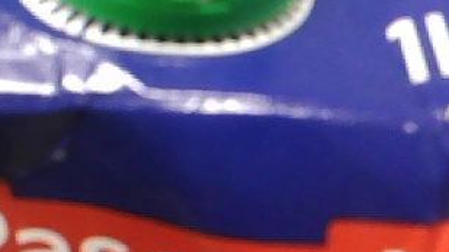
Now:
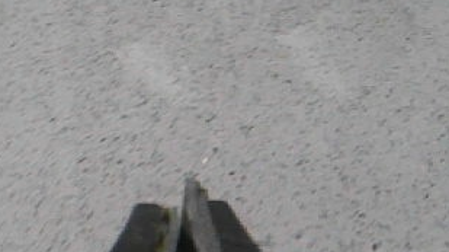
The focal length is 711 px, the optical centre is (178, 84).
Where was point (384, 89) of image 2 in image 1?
out of view
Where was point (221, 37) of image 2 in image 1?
out of view
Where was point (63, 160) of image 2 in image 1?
out of view
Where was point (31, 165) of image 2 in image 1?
out of view
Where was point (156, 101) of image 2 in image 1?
out of view
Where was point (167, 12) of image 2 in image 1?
out of view
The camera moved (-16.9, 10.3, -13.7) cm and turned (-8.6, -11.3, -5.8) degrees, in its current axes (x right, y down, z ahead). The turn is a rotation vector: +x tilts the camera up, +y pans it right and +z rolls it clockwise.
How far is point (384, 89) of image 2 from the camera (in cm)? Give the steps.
Match in image 1: out of view, so can't triangulate
Depth ≈ 39.7 cm
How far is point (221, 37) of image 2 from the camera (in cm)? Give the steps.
Match in image 1: out of view, so can't triangulate
Depth ≈ 43.5 cm
